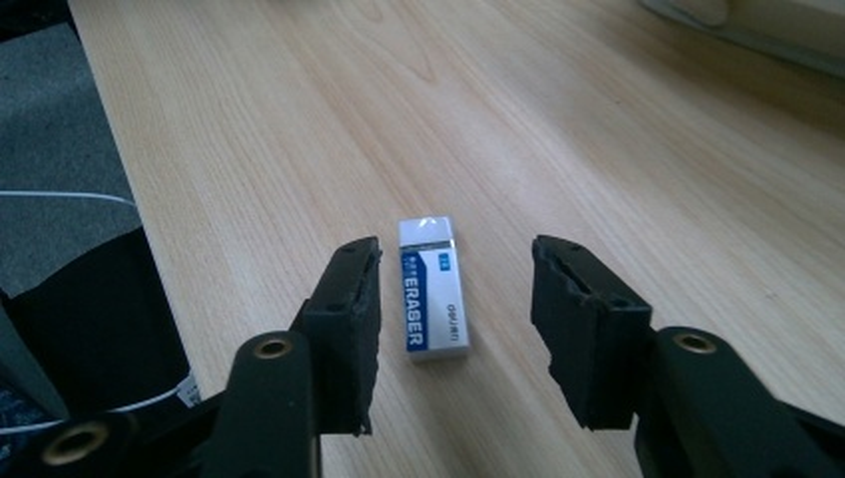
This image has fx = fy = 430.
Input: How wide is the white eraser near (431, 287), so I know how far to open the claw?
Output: 1.7 cm wide.
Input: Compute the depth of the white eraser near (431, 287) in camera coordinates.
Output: Looks like 12.4 cm.
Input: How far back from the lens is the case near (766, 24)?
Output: Around 15.9 cm.
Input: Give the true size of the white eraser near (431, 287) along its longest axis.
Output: 4.2 cm.
